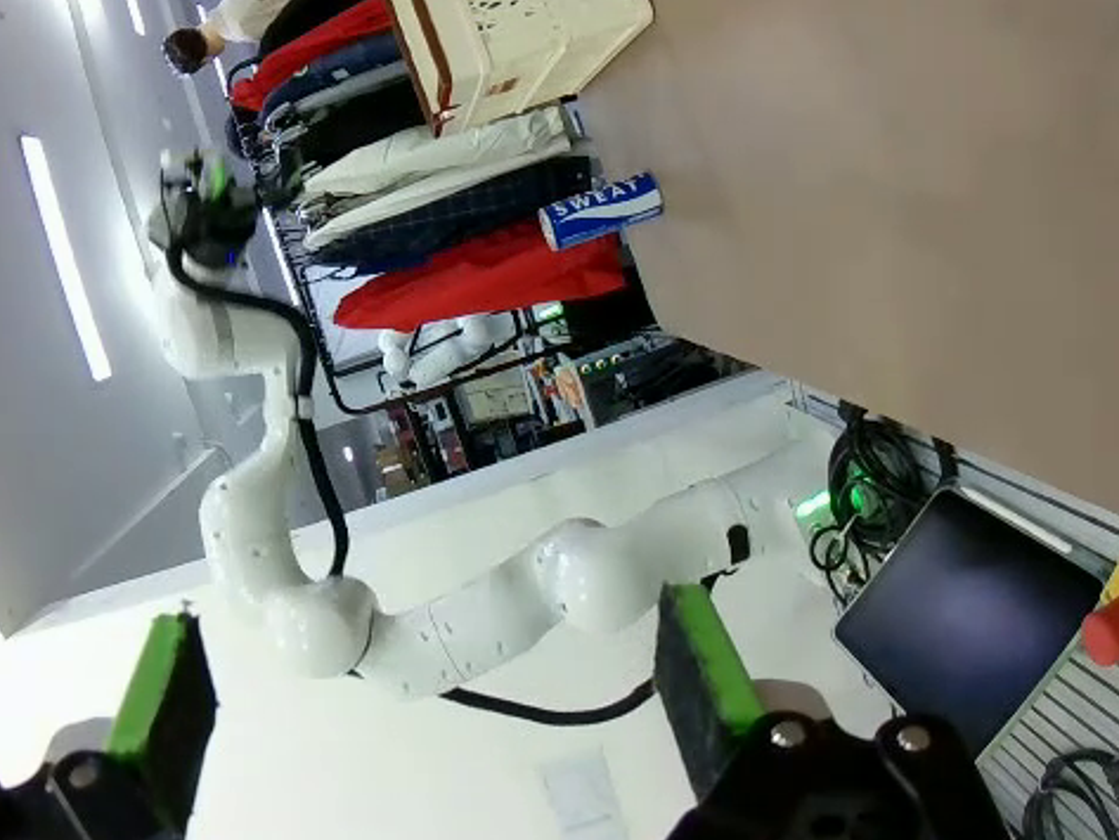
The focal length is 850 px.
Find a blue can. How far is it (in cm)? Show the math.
Position in the image: (628, 202)
Opposite edges: (543, 231), (659, 192)
Size in the image = sqrt((659 - 543)^2 + (231 - 192)^2) = 122 px
Physical size ≈ 13.9 cm
Distance from the camera = focal length * physical size / size in the image = 850 * 13.9 / 122 = 96.8 cm
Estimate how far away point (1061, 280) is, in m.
0.32
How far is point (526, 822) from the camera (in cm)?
195.4
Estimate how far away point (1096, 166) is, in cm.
27.3
